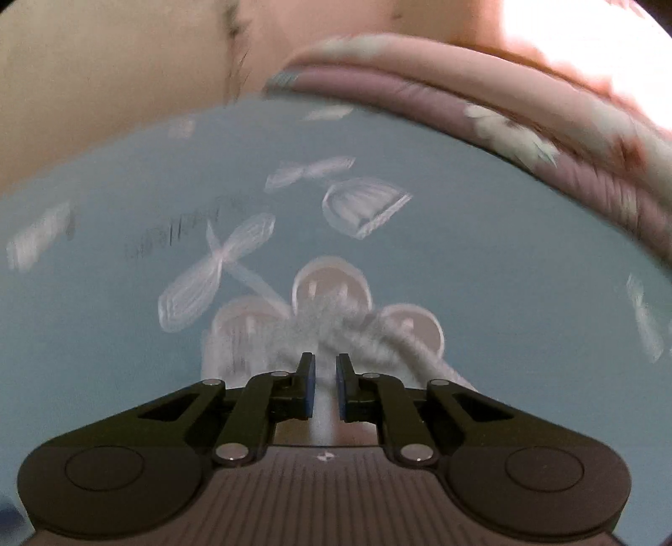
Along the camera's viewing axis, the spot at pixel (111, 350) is 7.6 in out.
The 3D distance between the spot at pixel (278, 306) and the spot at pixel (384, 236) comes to 4.8 in.
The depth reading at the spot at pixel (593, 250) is 11.4 in.
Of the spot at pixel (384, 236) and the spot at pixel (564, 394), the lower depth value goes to the spot at pixel (564, 394).
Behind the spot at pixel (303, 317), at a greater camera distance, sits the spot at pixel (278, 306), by 1.6 in.
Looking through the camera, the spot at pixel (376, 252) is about 10.5 in away.
